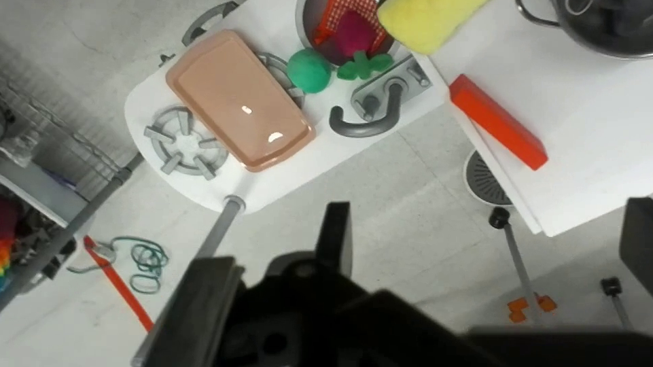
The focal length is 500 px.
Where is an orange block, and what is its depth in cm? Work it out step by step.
Position in the image: (471, 99)
Endpoints: (452, 83), (544, 163)
Span in the image = sqrt((544 - 452)**2 + (163 - 83)**2) = 122 px
True span ~ 9.3 cm
Distance = focal length * true span / span in the image = 500 * 9.3 / 122 = 38.1 cm
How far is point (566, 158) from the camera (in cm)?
40.6
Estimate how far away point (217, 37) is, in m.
0.741
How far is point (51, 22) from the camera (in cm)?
122.8
